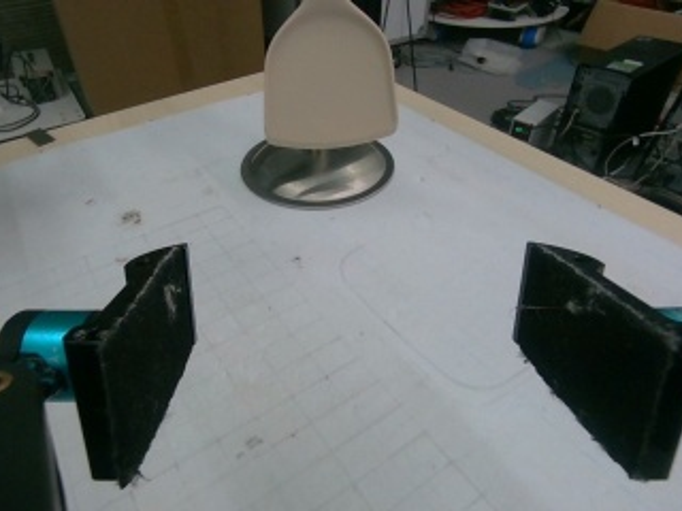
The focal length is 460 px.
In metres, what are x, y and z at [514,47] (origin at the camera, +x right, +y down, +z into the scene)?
(0.941, -1.133, 2.586)

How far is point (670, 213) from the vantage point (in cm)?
39.8

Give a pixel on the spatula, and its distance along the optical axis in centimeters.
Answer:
[327,73], 38.7 centimeters

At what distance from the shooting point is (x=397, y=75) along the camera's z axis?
7.696 ft

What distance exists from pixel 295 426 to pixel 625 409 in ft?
0.66

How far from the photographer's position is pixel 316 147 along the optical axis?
16.50 inches

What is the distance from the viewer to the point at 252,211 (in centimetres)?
39.7

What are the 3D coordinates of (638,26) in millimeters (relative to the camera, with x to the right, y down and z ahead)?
(1296, -1004, 2115)

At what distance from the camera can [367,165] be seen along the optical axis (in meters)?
0.44

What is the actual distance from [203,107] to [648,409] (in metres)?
0.57

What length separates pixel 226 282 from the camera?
1.092 feet

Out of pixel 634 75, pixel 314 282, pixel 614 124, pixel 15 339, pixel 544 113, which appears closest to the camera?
pixel 15 339

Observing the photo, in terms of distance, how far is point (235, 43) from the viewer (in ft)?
6.19

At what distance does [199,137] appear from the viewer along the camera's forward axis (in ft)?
1.64

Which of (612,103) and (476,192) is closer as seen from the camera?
(476,192)

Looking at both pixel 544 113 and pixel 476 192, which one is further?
pixel 544 113

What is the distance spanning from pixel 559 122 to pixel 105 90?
168.4 cm

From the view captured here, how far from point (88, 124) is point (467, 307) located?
1.685ft
